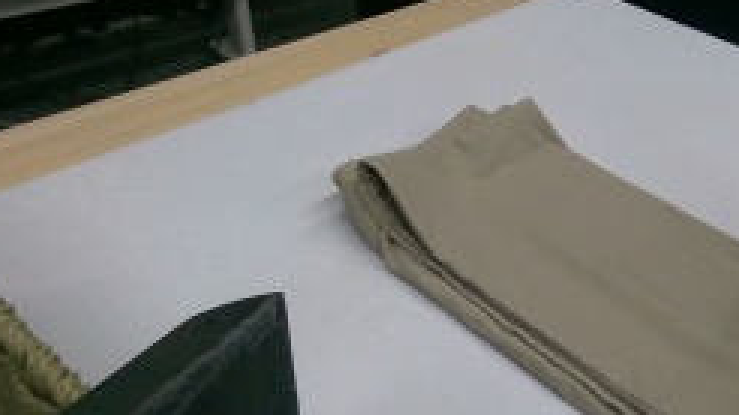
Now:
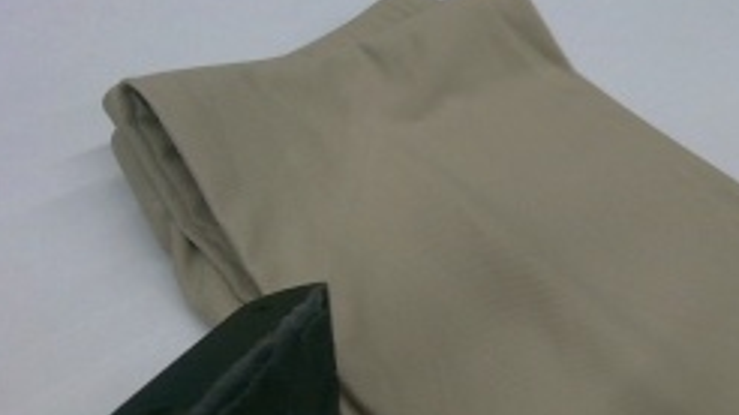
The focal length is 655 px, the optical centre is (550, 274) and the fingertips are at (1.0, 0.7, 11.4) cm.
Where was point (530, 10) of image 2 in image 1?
[540, 116]
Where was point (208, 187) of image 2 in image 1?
[407, 209]
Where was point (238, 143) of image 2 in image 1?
[404, 191]
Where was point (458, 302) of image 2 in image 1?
[526, 259]
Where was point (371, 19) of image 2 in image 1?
[454, 126]
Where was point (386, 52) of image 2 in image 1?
[466, 143]
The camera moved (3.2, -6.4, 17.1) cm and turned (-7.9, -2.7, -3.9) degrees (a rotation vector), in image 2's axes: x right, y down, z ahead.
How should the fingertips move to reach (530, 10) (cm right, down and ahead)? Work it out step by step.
In image 1: (540, 116)
Lens distortion: small
Corrected for the turn = (540, 116) rotated by (7.9, 2.7, 3.9) degrees = (586, 17)
Shift in x = 586 − 530 = 56 px
Pixels from centre = 586 − 550 = 36 px
Depth = (focal length × move right − pixels from centre × move ahead) / shift = (655 × 3.2 − 36 × 17.1) / 56 = (2096 − 615.6) / 56 = 1480.4 / 56 = 26.4 cm
Right of the camera = (x − centre x) × depth / focal length = (530 − 550) × 26.4 / 655 = -0.8 cm
Down from the camera = (y − centre y) × depth / focal length = (10 − 274) × 26.4 / 655 = -10.6 cm
From the fingertips = (right, down, depth) − fingertips = (-0.8, -10.6, 26.4) − (1.0, 0.7, 11.4) = (-1.8, -11.3, 15.0) cm
Would closing now pinch that exact spot? no
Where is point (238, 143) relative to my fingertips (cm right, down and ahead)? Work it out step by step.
In image 1: (404, 191)
Lens distortion: small
Corrected for the turn = (404, 191) rotated by (7.9, 2.7, 3.9) degrees = (442, 89)
Shift in x = 442 − 238 = 204 px
Pixels from centre = 442 − 550 = -108 px
Depth = (focal length × move right − pixels from centre × move ahead) / shift = (655 × 3.2 − (-108) × 17.1) / 204 = (2096 − (-1846.8)) / 204 = 3942.8 / 204 = 19.3 cm
Right of the camera = (x − centre x) × depth / focal length = (238 − 550) × 19.3 / 655 = -9.2 cm
Down from the camera = (y − centre y) × depth / focal length = (143 − 274) × 19.3 / 655 = -3.9 cm
From the fingertips = (right, down, depth) − fingertips = (-9.2, -3.9, 19.3) − (1.0, 0.7, 11.4) = (-10.2, -4.6, 7.9) cm
Would closing now pinch that exact spot? no
